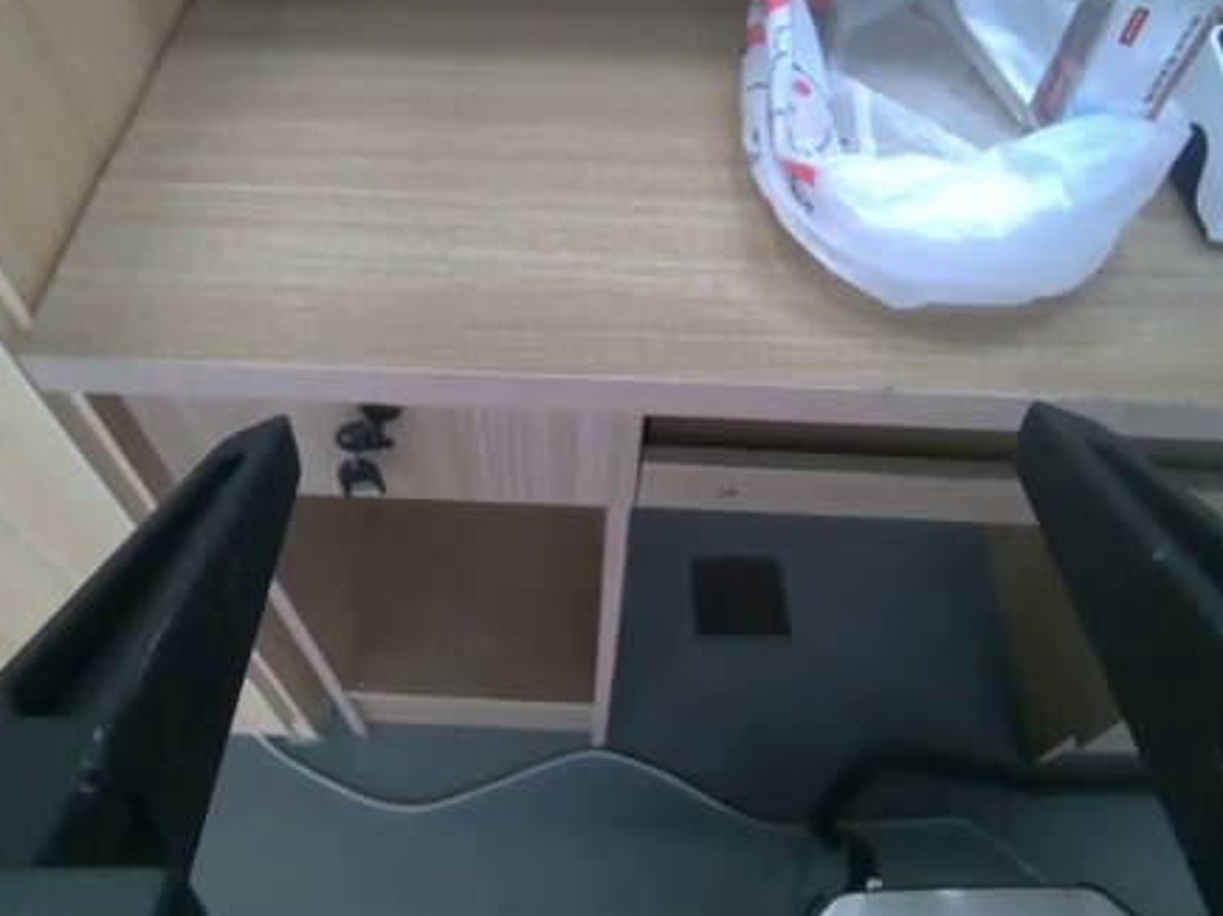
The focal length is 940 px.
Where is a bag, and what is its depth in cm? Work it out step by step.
Position in the image: (951, 209)
Endpoints: (745, 132), (1187, 132)
Apparent span = 1187 - 745 = 442 px
True span ~ 21.0 cm
Distance from the camera = focal length * true span / apparent span = 940 * 21.0 / 442 = 44.7 cm
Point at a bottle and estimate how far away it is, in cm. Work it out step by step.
Position in the image: (1151, 1)
Endpoints: (1080, 4), (1185, 70)
Apparent span = sqrt((1185 - 1080)**2 + (70 - 4)**2) = 124 px
True span ~ 5.4 cm
Distance from the camera = focal length * true span / apparent span = 940 * 5.4 / 124 = 40.9 cm
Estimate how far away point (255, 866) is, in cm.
101.3
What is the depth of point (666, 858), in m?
1.017
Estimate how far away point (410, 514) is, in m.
1.102
